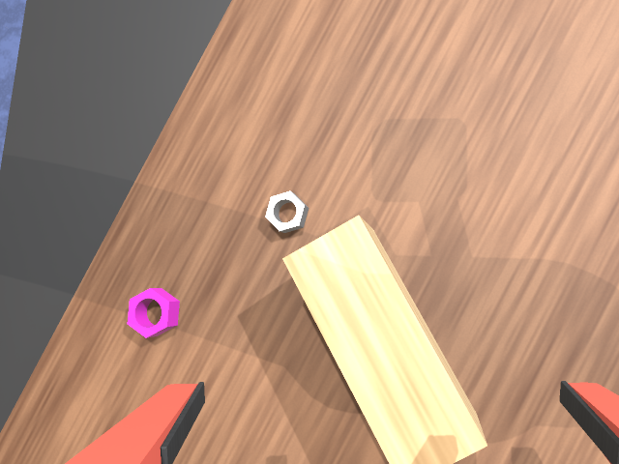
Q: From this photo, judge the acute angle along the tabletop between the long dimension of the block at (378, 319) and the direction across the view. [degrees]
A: 62
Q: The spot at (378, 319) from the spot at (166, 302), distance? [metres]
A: 0.104
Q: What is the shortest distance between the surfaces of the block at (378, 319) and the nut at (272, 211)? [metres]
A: 0.016
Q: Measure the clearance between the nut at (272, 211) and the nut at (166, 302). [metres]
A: 0.057
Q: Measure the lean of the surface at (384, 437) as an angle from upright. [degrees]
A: 90
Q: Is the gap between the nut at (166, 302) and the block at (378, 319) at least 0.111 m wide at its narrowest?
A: no
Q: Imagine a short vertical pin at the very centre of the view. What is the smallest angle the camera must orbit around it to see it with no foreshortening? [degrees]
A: 75
